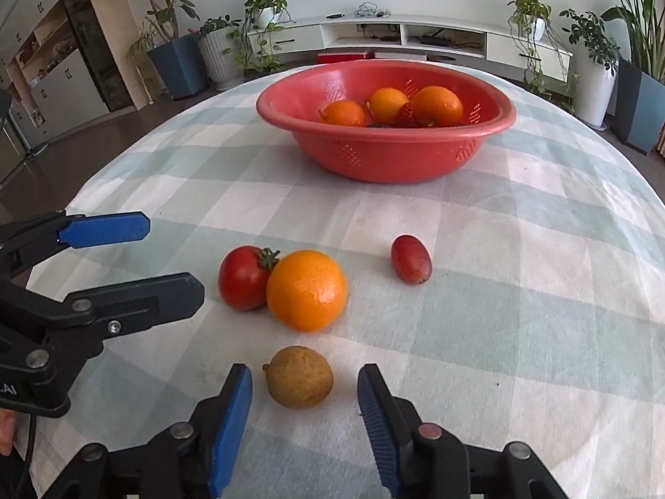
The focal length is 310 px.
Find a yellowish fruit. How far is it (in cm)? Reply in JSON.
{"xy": [299, 375], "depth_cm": 11.6}
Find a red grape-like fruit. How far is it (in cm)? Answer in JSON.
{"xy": [410, 257], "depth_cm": 14.9}
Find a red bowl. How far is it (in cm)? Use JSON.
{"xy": [359, 153], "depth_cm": 17.1}
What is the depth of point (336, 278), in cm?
13.6
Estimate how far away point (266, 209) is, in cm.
21.3
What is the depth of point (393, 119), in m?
0.239
